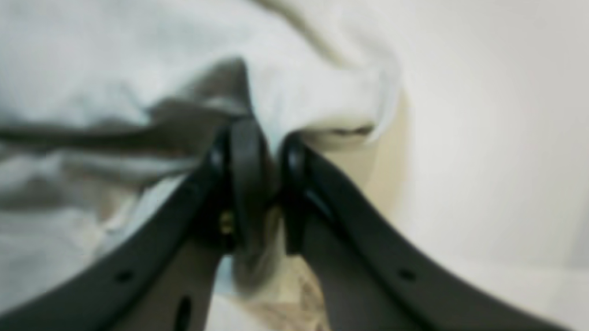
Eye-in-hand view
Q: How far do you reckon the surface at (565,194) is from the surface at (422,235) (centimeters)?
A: Around 9.3 cm.
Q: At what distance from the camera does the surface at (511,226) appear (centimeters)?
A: 20.1 cm.
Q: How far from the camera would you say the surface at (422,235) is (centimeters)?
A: It's 19.6 cm away.
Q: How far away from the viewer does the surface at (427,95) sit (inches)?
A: Looks like 8.2 in.
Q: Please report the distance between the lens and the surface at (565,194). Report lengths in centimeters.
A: 20.6 cm, roughly.
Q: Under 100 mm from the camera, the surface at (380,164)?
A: no
